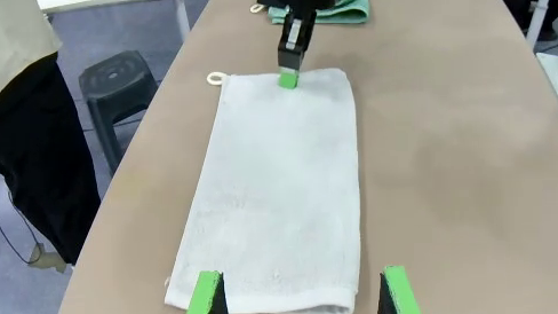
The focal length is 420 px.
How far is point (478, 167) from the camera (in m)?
0.461
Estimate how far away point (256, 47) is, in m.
0.636
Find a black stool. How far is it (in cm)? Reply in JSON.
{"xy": [117, 86], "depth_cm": 136.6}
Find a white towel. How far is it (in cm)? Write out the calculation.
Pixel: (274, 212)
Opposite edges: (198, 187), (358, 194)
Apparent size = sqrt((358 - 198)**2 + (194 - 187)**2) = 160 px
Real size ~ 17.6 cm
Depth = focal length * real size / apparent size = 420 * 17.6 / 160 = 46.2 cm
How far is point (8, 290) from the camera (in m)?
1.300
